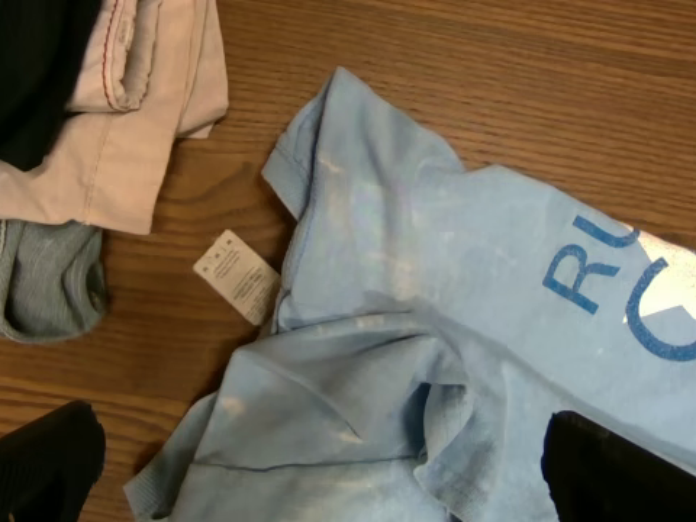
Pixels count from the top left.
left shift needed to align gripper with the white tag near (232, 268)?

yes

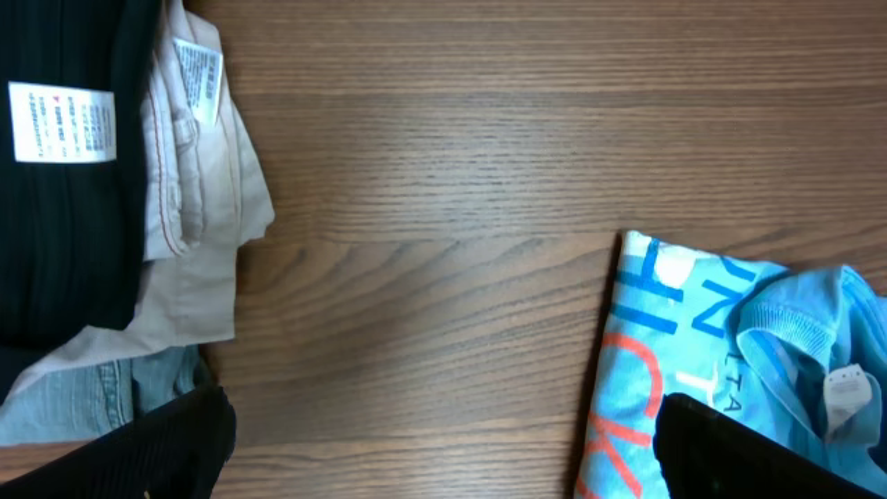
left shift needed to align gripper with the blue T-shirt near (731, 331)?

no

